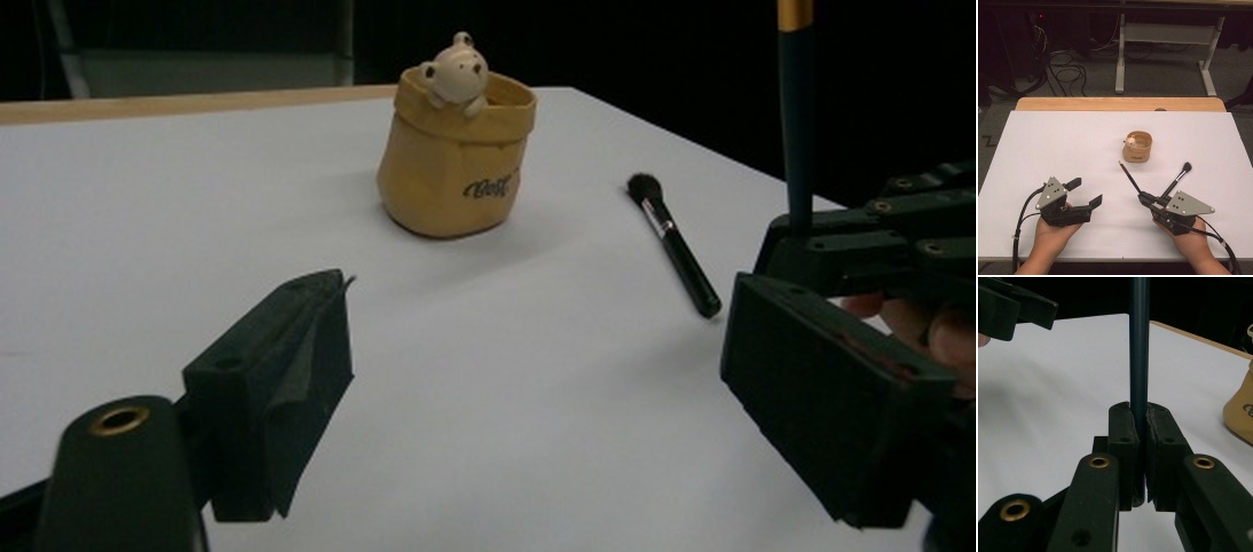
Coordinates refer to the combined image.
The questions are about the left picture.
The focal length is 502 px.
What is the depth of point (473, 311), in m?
0.241
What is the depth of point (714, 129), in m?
0.989
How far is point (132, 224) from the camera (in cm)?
24.7
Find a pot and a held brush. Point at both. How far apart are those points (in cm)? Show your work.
Pot: pixel (454, 157), depth ~ 25.6 cm
Held brush: pixel (795, 113), depth ~ 13.6 cm
Difference across the image ~ 10.3 cm
Depth difference = 25.6 - 13.6 = 12.0 cm
Distance = sqrt(difference across the image**2 + depth difference**2) = sqrt(10.3**2 + 12.0**2) = 15.8 cm
